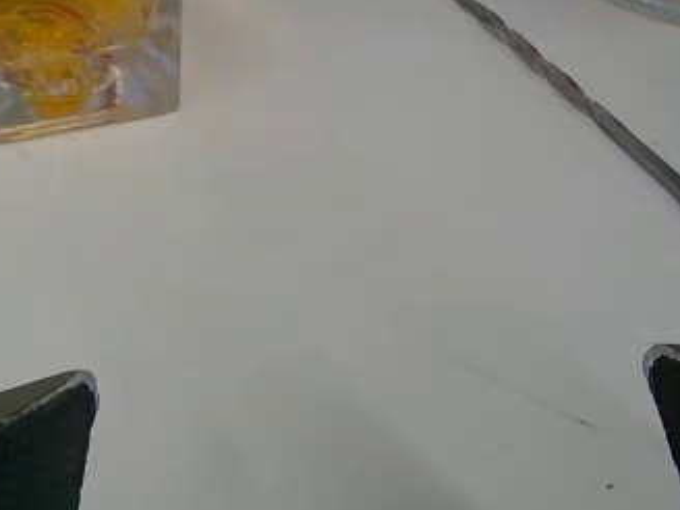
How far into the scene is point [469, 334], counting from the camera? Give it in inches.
I'd estimate 6.5 inches.

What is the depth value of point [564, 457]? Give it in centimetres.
Close to 14.3 centimetres.

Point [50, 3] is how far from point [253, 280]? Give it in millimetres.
Around 78 millimetres.

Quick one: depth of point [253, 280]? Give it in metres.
Close to 0.167 metres.

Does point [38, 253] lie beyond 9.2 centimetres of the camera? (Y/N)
Y

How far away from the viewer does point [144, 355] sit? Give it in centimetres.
14.6 centimetres or so.

